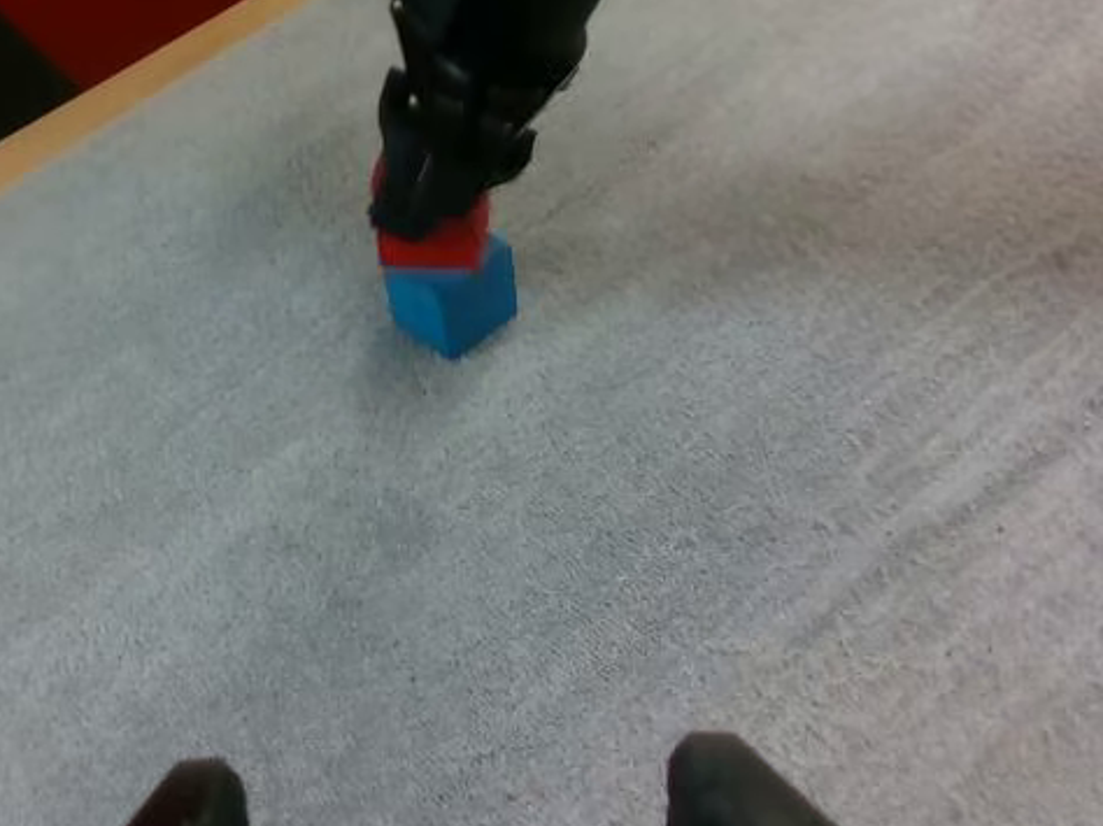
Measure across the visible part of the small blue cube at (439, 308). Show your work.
Actual size ≈ 5.0 cm
Edges: (397, 323), (512, 284)
Apparent size = √((512 − 397)² + (323 − 284)²) = 121 px
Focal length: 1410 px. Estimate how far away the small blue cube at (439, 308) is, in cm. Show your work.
Depth = focal length × actual size / apparent size = 1410 × 5.0 / 121 = 58.3 cm
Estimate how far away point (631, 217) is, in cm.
61.9
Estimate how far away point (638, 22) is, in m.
0.710
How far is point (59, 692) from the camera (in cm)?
50.3
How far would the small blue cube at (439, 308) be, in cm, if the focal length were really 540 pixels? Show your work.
Depth = focal length × actual size / apparent size = 540 × 5.0 / 121 = 22.3 cm
